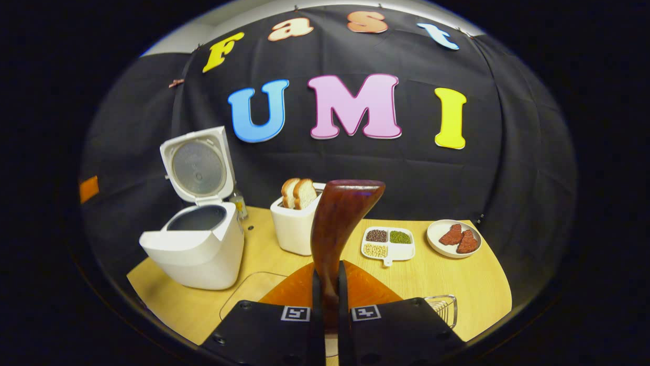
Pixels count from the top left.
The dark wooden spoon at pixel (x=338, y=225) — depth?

about 3.4 inches

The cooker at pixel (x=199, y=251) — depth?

about 8.6 inches

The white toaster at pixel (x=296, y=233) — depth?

about 16.4 inches

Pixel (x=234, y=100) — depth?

about 25.3 inches

